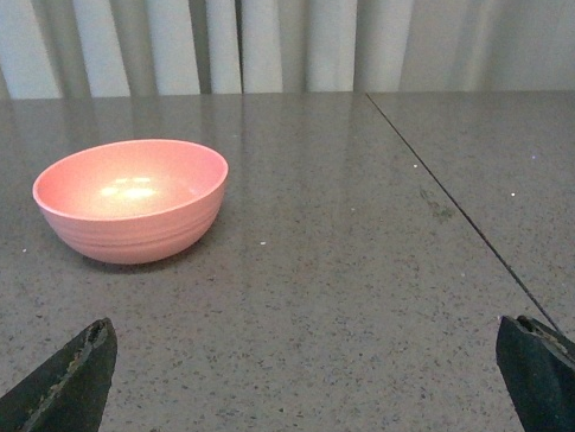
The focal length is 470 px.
Is it the spot at pixel (217, 56) or the spot at pixel (378, 273) that's farther from the camera?
Answer:
The spot at pixel (217, 56) is farther.
the depth at the spot at pixel (129, 165)? No need to be exact.
Answer:
Somewhere near 389 millimetres.
which is nearer, the spot at pixel (466, 39) or the spot at pixel (168, 345)
Answer:
The spot at pixel (168, 345).
